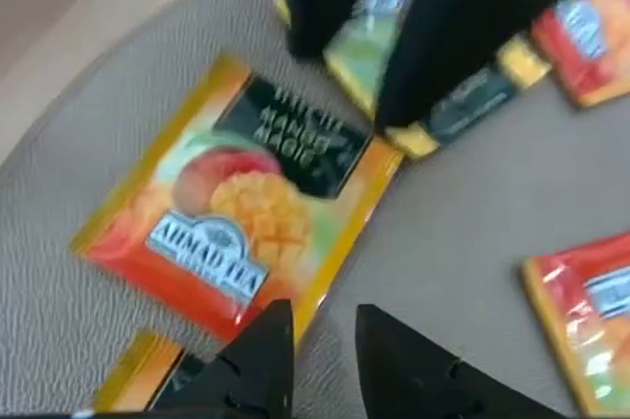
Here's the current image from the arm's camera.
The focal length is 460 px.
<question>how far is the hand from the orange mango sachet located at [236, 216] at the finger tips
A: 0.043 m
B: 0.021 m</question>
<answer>A</answer>
